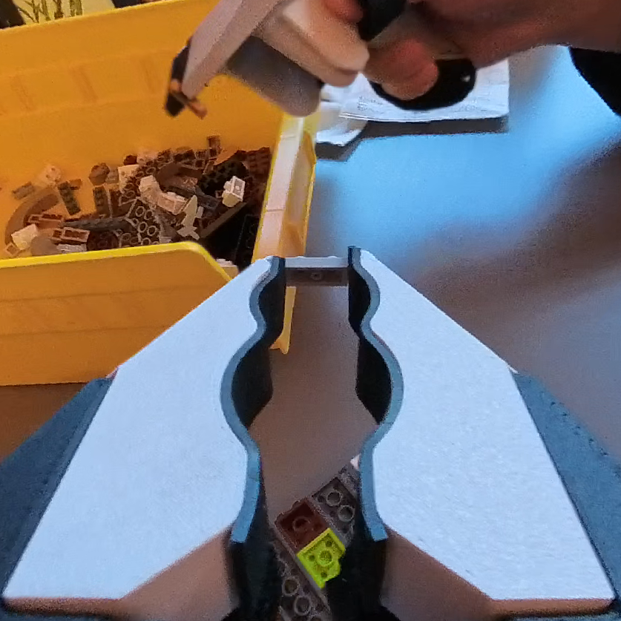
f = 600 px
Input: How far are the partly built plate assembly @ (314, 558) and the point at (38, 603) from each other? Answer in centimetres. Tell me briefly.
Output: Best guess: 17.4 cm.
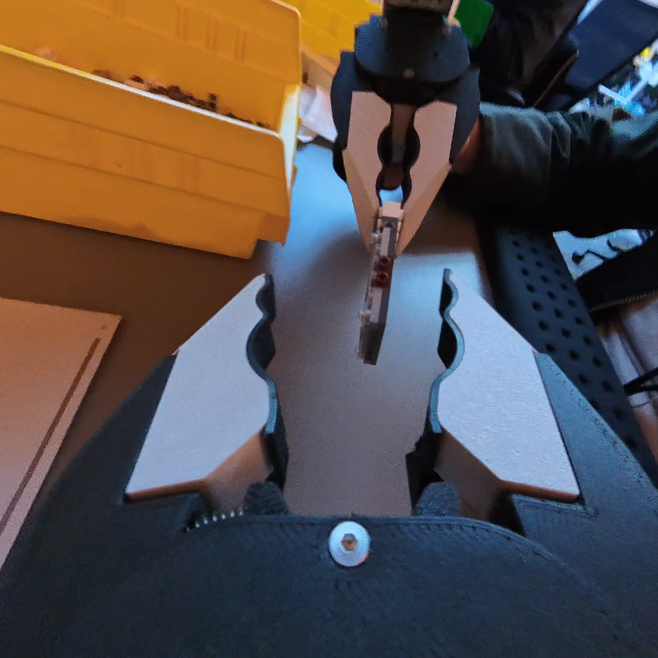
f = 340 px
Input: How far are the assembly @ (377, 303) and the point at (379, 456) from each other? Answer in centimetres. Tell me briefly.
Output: Best guess: 10.4 cm.
